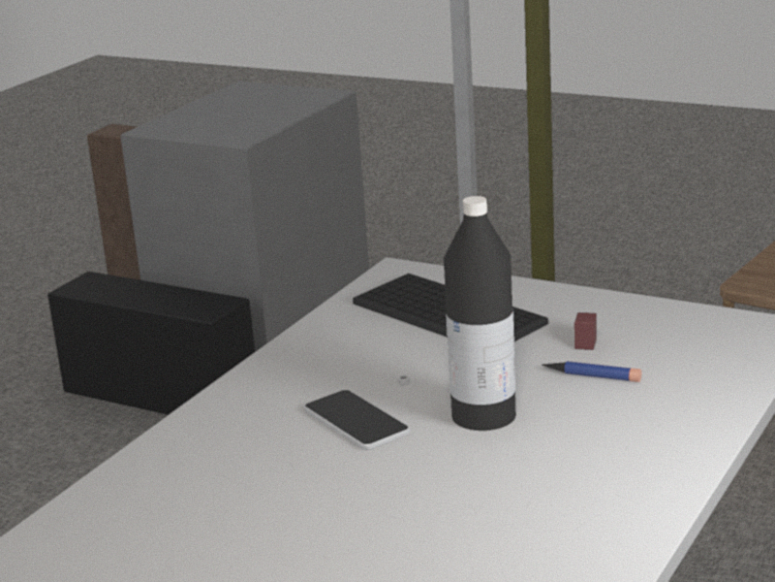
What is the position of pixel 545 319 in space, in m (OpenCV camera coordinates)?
(0.243, 0.044, 2.249)

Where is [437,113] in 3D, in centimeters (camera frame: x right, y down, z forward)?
(22.8, -80.6, 669.3)

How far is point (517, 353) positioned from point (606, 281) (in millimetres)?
2669

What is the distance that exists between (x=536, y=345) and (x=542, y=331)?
5.2 centimetres

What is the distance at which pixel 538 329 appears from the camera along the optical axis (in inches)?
88.20

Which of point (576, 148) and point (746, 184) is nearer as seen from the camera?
point (746, 184)

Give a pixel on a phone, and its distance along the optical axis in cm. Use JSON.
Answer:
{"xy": [356, 419], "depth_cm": 199.6}

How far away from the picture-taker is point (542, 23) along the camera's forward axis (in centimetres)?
412.4

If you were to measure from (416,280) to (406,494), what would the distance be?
645 millimetres

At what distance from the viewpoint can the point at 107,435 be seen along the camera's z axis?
4.03 m

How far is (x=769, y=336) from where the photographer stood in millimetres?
2172

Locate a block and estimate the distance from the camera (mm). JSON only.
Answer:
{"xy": [585, 331], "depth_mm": 2155}

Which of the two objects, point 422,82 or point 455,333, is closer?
point 455,333

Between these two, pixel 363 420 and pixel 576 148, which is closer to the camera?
pixel 363 420

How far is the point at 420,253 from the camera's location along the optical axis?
5.12 meters

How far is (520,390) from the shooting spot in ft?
6.76

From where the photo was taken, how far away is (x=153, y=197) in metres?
4.14

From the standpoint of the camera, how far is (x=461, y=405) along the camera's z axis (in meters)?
1.96

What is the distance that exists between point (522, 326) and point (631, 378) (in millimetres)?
228
